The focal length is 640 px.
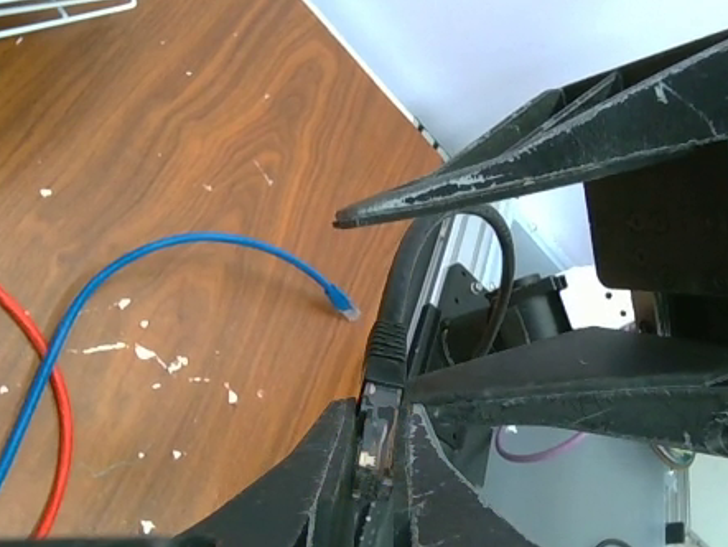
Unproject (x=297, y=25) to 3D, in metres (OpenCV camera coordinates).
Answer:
(-0.066, -0.249, 0.663)

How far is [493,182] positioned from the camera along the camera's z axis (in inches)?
5.34

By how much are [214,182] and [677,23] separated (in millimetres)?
486

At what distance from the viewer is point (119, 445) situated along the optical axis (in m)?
0.398

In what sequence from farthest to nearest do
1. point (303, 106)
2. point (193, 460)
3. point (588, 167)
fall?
point (303, 106)
point (193, 460)
point (588, 167)

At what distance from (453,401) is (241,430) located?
34.2cm

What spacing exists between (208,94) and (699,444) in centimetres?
49.8

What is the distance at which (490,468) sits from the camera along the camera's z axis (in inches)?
24.60

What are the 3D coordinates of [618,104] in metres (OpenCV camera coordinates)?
(0.051, -0.034, 0.125)

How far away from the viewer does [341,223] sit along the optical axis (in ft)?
0.490

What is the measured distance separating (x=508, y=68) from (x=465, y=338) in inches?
12.75

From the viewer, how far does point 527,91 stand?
0.743 metres

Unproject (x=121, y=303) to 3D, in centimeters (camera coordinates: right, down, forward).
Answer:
(-15.9, 2.0, 43.2)

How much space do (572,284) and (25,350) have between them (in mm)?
397

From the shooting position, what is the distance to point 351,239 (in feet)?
2.001

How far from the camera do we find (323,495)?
0.287 feet

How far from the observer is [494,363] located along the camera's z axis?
0.163 meters

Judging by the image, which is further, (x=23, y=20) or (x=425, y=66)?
(x=425, y=66)

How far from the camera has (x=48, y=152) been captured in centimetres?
43.4

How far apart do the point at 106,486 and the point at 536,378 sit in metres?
0.323

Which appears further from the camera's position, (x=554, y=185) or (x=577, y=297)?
(x=577, y=297)

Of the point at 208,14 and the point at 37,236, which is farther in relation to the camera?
the point at 208,14

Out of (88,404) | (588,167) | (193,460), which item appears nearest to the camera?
(588,167)
